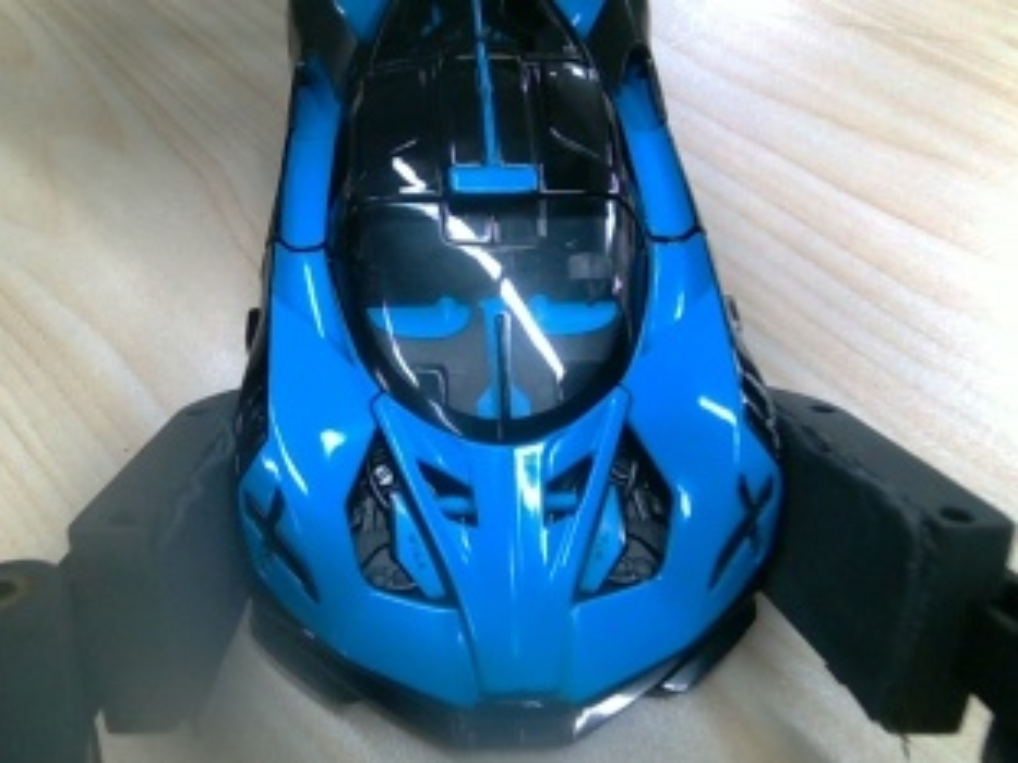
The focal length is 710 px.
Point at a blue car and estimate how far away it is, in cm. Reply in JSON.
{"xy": [509, 463], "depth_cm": 7.6}
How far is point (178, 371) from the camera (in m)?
0.120
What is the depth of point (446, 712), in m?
0.072
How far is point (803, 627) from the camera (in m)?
0.078
